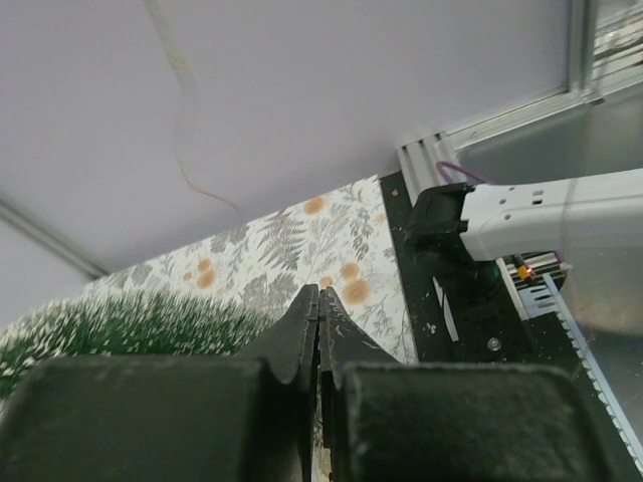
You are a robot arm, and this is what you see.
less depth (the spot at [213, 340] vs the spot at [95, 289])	The spot at [213, 340].
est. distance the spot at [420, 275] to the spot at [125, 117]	53cm.
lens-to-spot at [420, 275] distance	55cm.
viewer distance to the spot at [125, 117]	64cm.
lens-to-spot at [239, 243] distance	74cm.
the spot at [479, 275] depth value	42cm.
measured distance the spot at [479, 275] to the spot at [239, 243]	46cm.
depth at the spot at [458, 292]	45cm.
